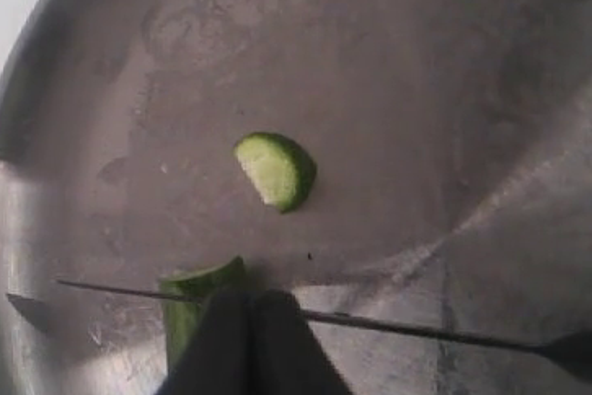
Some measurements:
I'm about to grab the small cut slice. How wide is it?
Just about 0.018 m.
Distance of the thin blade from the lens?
Close to 0.210 m.
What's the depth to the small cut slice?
0.218 m.
